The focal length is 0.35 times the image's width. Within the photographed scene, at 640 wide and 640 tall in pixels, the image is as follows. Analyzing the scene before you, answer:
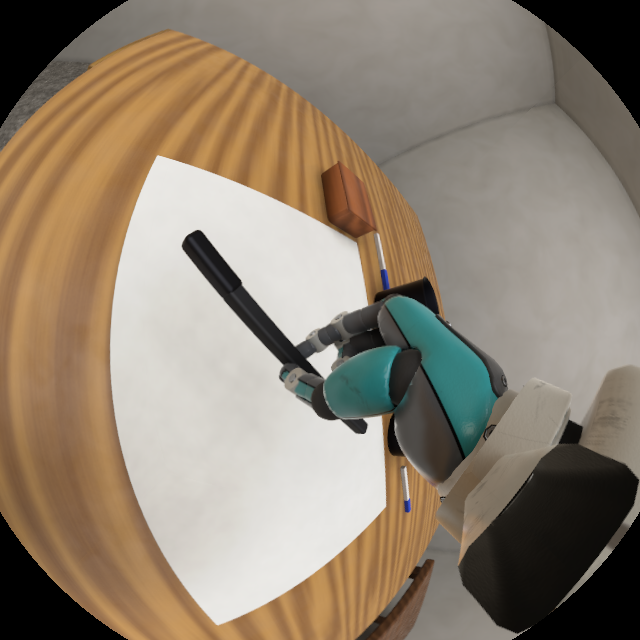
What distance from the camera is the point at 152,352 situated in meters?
0.134

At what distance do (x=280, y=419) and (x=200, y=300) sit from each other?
136mm

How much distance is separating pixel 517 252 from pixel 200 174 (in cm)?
194.1

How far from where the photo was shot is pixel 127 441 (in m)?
0.101

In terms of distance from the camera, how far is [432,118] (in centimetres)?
135.4

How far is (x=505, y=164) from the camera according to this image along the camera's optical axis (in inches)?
45.31

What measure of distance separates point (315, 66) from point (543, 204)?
6.805 feet

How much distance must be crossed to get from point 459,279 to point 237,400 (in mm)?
1825

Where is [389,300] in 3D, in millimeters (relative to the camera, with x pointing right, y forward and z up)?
(27, 84, 8)

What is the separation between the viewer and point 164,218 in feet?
0.503

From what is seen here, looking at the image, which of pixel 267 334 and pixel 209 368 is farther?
pixel 209 368

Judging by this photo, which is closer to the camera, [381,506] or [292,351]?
[292,351]

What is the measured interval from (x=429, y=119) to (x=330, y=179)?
7.317 feet

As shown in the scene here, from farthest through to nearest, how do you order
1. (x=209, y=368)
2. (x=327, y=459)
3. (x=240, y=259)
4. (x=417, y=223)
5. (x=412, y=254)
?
(x=417, y=223)
(x=412, y=254)
(x=327, y=459)
(x=240, y=259)
(x=209, y=368)

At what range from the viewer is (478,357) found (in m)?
0.046

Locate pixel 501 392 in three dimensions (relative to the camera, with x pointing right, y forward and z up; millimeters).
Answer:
(42, 38, -17)

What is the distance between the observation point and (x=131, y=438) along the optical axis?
104mm

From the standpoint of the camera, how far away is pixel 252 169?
248mm

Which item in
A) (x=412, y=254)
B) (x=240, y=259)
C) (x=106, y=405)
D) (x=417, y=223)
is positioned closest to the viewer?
(x=106, y=405)

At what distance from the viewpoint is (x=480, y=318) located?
4.569 feet

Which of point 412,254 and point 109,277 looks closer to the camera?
point 109,277

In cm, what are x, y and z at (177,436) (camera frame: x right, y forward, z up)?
(-10.9, 13.1, -8.9)

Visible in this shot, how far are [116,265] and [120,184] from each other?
84 mm
